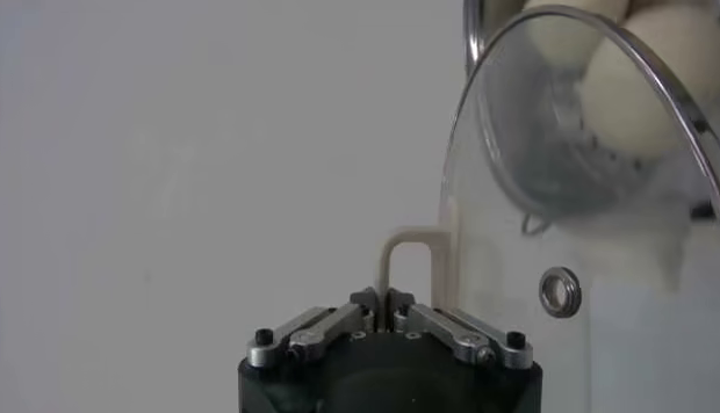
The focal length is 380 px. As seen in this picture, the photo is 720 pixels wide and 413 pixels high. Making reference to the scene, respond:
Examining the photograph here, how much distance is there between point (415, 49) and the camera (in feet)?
1.692

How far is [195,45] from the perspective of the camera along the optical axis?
0.510 metres

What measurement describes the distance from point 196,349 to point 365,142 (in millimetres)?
377

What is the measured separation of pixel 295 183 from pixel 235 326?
21.9cm

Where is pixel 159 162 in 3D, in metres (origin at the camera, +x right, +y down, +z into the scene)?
(-0.277, -0.060, 0.524)

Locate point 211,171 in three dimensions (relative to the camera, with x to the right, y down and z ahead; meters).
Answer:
(-0.204, -0.049, 0.526)

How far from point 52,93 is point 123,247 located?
0.750 feet

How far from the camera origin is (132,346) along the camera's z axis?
54.0 centimetres

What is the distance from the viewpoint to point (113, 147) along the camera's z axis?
521 mm

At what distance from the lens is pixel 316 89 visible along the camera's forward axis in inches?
20.36

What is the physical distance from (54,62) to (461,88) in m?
0.552

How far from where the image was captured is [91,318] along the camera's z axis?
0.536 metres

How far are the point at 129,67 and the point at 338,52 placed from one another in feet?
0.931

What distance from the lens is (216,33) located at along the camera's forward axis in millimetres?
508

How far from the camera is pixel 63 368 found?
0.537 metres

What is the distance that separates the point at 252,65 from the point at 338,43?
120 millimetres

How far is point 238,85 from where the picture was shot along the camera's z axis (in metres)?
0.516

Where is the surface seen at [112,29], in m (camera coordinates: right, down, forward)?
(-0.333, -0.237, 0.505)
